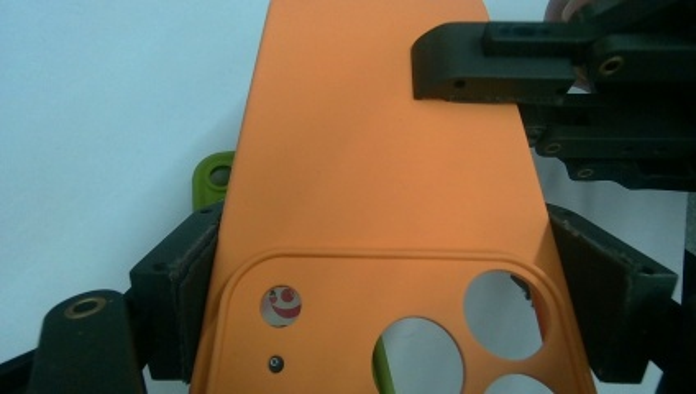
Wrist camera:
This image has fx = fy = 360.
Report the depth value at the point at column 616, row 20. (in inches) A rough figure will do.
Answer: About 4 in
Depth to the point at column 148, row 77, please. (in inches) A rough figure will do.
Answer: About 9 in
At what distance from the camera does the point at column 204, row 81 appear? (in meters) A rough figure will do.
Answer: About 0.22 m
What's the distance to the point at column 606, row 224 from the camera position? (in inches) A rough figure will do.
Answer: About 8 in
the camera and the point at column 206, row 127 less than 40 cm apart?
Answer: Yep
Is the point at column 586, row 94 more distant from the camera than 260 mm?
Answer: Nope
